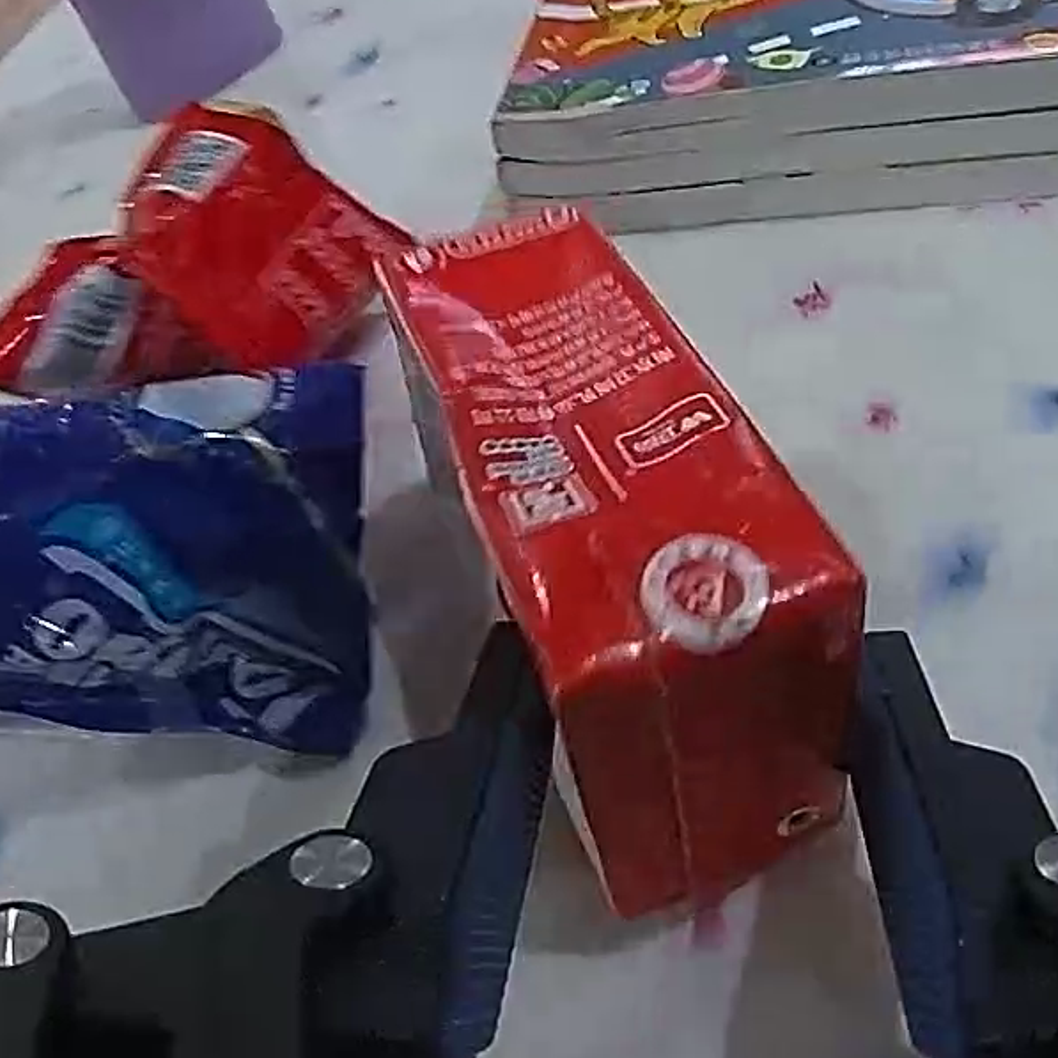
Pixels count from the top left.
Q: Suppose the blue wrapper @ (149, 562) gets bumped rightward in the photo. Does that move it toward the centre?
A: yes
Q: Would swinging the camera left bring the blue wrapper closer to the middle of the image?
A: yes
